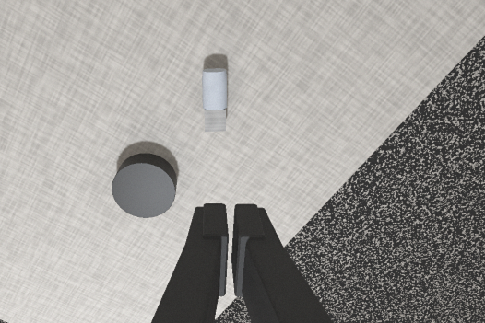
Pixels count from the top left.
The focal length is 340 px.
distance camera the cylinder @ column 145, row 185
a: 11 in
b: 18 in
a

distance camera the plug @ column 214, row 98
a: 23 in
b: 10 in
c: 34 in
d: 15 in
b

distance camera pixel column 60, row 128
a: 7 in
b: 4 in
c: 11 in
c

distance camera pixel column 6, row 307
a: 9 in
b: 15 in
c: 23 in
b

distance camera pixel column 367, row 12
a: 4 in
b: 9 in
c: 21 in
b

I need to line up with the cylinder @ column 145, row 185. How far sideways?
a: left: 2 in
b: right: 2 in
a

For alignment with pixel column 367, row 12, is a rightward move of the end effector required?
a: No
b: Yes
b

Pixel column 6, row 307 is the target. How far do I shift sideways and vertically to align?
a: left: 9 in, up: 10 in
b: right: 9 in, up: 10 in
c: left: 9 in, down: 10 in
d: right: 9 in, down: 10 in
c

